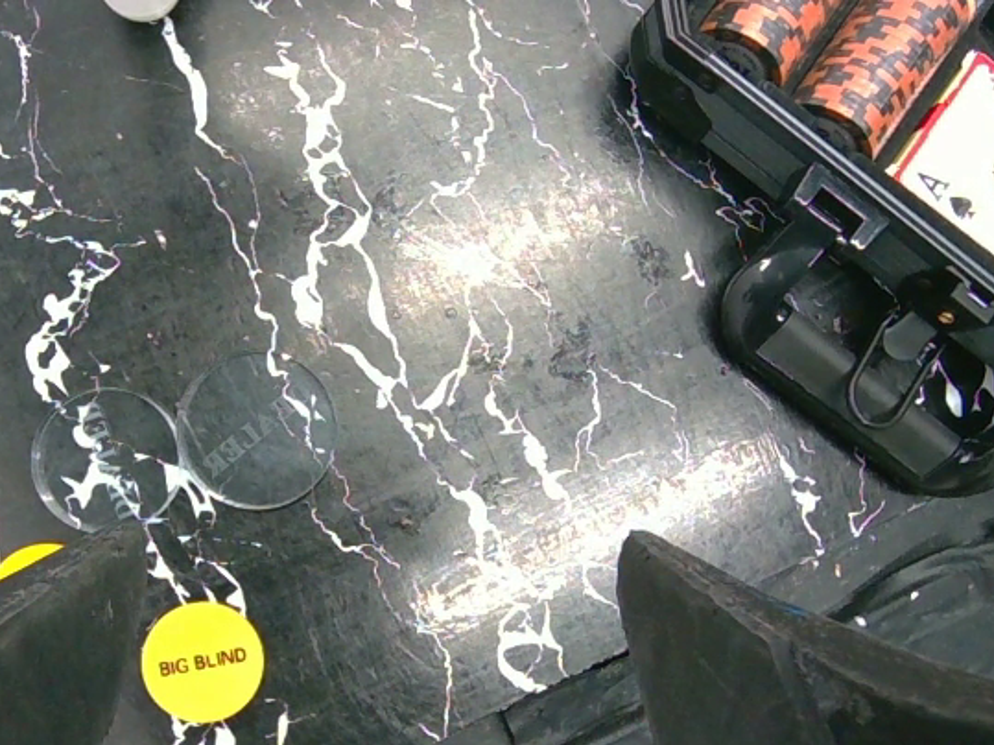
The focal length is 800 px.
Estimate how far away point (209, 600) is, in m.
0.319
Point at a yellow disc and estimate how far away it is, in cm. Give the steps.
Location: (201, 655)
Endpoints: (202, 602), (202, 723)
Size in pixels = 723 - 602 = 121 px
Physical size: about 4.8 cm
Distance = focal length * physical size / size in pixels = 800 * 4.8 / 121 = 31.7 cm
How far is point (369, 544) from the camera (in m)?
0.323
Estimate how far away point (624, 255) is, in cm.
33.0
